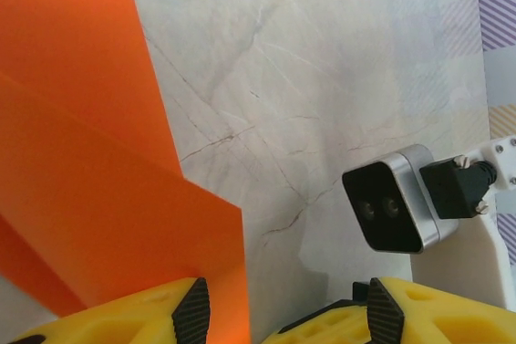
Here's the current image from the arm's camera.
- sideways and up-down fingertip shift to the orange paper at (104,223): left: 1.5 inches, then up: 1.1 inches
